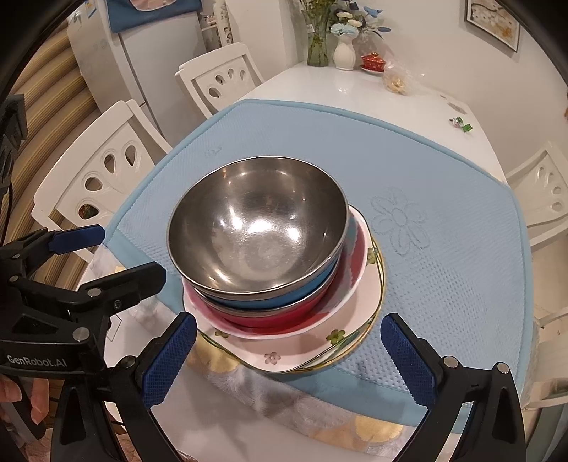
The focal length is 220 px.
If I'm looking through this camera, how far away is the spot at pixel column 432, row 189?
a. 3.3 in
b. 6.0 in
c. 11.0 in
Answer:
c
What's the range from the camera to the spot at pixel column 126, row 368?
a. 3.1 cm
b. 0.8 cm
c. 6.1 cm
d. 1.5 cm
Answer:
c
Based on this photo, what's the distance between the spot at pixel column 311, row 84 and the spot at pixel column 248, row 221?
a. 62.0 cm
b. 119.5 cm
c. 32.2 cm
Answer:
a
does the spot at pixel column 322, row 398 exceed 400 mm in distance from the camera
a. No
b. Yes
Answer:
a
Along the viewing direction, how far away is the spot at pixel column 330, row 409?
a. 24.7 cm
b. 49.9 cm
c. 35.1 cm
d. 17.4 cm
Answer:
d
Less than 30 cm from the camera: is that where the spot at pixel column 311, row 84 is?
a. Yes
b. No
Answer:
b
